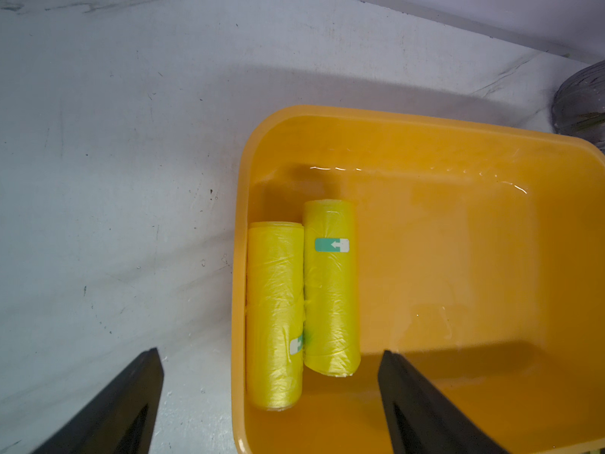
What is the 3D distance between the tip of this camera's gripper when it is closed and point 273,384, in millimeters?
102

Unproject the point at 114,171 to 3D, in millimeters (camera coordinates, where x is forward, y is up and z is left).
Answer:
(208, 46, 165)

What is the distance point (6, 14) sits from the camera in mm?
196

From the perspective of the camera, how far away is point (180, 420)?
0.681ft

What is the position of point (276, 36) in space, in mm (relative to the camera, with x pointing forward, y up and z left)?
(256, 182, 28)

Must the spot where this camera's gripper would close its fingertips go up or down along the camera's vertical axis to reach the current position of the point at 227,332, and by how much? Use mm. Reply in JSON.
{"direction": "down", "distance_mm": 38}

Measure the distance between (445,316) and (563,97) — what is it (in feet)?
0.975

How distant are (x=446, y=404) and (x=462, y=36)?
1.272ft

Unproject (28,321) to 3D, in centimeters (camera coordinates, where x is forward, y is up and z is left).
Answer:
(18.5, -7.1, 21.7)

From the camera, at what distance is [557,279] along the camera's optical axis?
0.296 m

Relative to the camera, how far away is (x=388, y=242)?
26.8cm

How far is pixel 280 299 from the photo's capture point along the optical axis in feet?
0.612

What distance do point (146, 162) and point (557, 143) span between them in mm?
365

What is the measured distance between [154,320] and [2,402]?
0.119 meters

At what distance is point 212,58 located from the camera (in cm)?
23.8

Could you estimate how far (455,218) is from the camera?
289mm

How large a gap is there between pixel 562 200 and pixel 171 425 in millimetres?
429

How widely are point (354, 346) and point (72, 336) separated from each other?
226 millimetres

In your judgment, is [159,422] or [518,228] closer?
[159,422]

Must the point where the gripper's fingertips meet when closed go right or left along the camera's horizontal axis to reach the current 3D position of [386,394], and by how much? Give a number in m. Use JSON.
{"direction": "right", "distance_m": 0.037}

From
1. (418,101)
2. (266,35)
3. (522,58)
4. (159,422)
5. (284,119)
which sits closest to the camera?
(284,119)

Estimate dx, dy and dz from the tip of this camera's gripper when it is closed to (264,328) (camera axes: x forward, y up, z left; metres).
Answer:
(0.087, -0.019, 0.020)

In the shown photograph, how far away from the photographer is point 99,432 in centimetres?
5.9

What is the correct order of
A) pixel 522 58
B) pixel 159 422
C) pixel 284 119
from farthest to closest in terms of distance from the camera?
pixel 522 58 > pixel 159 422 > pixel 284 119

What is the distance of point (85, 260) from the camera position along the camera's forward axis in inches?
7.78

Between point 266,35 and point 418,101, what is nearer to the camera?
point 266,35

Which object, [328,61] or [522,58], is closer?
[328,61]
